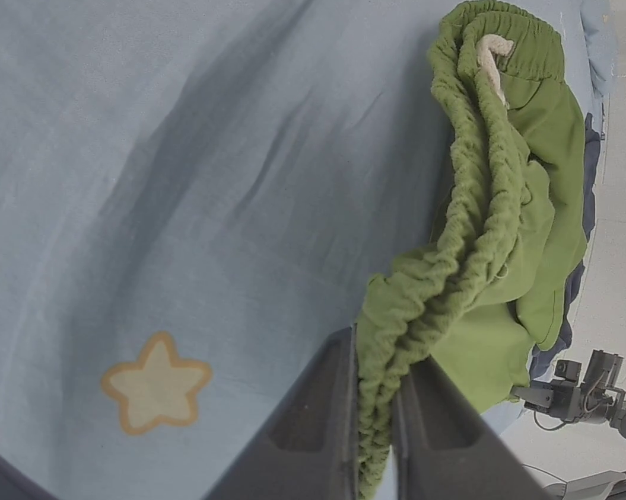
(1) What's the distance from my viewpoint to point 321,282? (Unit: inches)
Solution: 4.9 in
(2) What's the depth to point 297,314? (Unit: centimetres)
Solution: 12.2 cm
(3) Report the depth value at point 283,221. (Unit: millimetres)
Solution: 106 mm
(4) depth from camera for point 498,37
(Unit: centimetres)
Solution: 9.9 cm
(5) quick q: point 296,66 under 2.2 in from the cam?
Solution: no
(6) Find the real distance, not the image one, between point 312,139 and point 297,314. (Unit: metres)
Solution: 0.066 m
